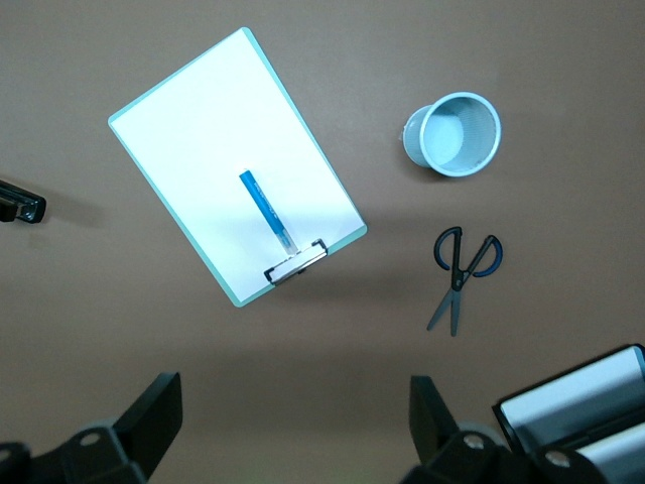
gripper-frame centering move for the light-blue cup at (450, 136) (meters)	right by 0.18, then up by 0.16
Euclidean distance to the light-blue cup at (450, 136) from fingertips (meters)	0.44
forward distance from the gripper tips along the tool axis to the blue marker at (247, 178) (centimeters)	37
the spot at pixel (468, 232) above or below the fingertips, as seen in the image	above
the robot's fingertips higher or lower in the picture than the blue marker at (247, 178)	lower
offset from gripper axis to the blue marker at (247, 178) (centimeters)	left by 9, then up by 10
